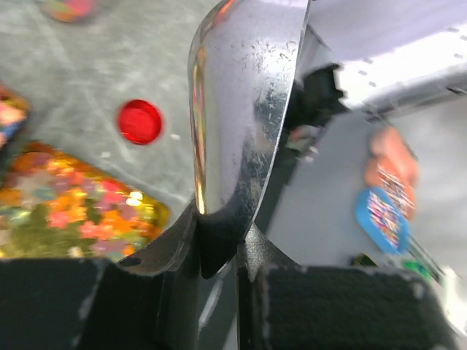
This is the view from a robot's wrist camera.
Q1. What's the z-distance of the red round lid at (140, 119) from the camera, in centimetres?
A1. Its depth is about 40.5 cm.

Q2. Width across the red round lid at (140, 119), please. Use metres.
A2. 0.059 m

